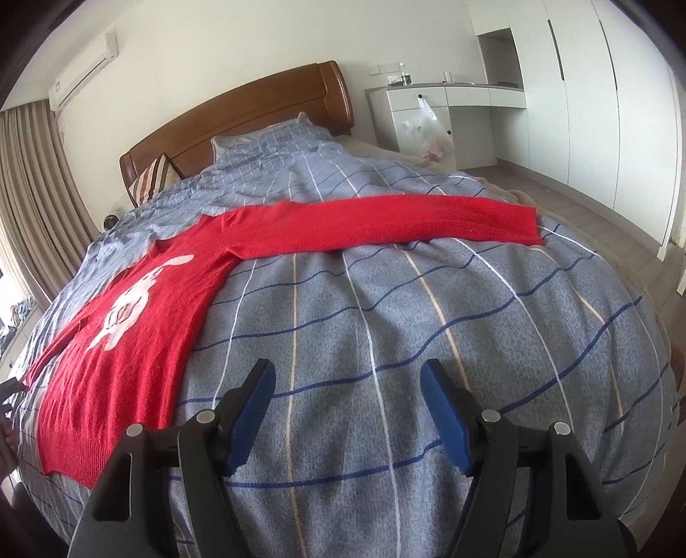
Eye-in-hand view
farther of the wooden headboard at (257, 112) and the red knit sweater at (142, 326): wooden headboard
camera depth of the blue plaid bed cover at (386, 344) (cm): 15
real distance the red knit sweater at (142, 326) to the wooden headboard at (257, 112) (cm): 174
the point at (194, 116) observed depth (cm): 130
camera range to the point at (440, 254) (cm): 20
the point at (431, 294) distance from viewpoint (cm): 16
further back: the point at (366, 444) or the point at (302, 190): point at (302, 190)
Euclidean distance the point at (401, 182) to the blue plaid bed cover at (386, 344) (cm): 26
